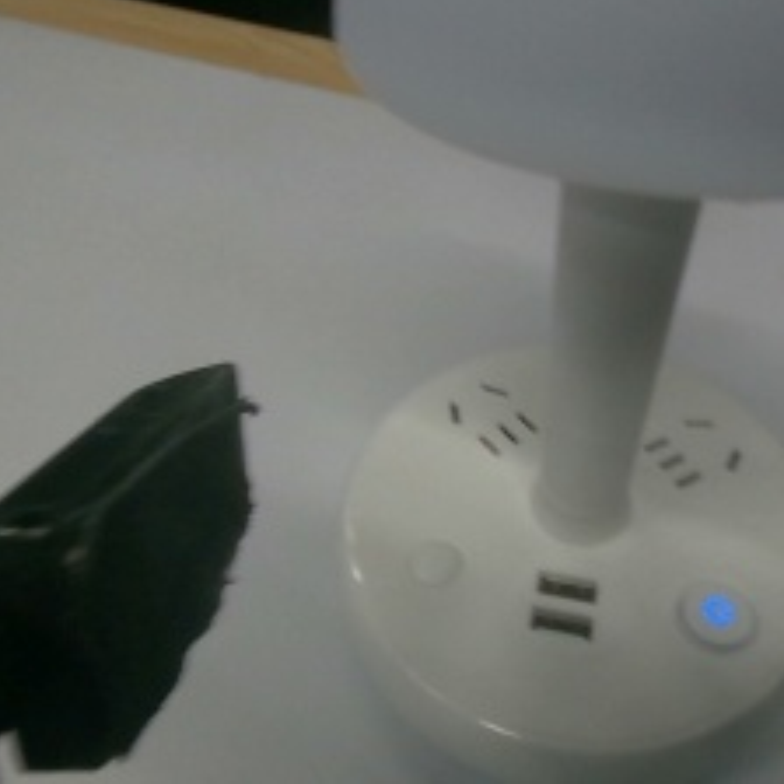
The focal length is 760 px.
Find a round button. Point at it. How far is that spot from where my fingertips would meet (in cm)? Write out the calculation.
Where the fingertips would meet: at (549, 407), depth ≈ 11.2 cm
Round button: at (719, 617), depth ≈ 16.5 cm
Forward = object depth - fingertip depth = 16.5 - 11.2 = 5.3 cm
Right of the fingertips ≈ 4.1 cm
Down from the fingertips ≈ 4.9 cm
Distance = √(forward² + right² + down²) = √(5.3² + 4.1² + 4.9²) = 8.3 cm
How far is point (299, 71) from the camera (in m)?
0.456
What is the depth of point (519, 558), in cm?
17.5
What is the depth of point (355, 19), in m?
0.092
